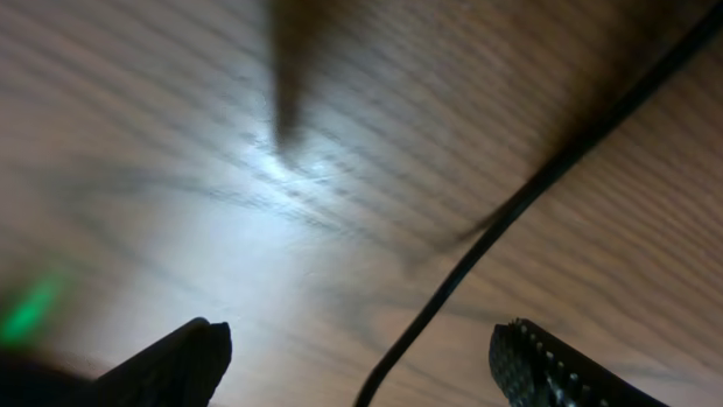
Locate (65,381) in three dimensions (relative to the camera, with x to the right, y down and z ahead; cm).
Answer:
(-17.7, 10.7, 22.3)

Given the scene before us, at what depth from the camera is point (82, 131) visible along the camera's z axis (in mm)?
110

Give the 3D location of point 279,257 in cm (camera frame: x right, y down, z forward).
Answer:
(-3.1, 2.0, 14.2)

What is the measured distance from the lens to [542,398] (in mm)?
79

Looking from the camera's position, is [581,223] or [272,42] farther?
[581,223]

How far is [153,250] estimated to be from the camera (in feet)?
0.468

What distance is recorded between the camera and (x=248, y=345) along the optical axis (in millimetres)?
186

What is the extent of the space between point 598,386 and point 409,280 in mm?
87

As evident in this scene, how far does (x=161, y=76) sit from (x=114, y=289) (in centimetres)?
10.8

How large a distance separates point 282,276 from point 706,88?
0.464 ft

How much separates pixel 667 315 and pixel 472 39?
14.6 cm

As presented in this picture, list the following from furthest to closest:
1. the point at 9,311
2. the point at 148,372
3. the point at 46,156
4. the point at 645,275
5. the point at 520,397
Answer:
the point at 9,311 > the point at 645,275 > the point at 46,156 > the point at 520,397 > the point at 148,372

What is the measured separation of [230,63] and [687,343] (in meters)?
0.215

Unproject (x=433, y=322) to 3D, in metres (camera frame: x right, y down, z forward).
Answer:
(0.031, 0.052, 0.165)

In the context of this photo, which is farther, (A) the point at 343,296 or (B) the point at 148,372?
(A) the point at 343,296

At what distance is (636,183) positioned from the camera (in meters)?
0.112

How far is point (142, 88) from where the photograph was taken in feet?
0.329

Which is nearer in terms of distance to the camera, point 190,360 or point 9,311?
point 190,360

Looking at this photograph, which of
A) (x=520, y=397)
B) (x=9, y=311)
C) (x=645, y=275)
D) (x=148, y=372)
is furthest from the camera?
(x=9, y=311)

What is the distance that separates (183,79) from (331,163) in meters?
0.045

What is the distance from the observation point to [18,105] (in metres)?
0.105

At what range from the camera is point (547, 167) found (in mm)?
110

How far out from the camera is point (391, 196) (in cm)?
12.0
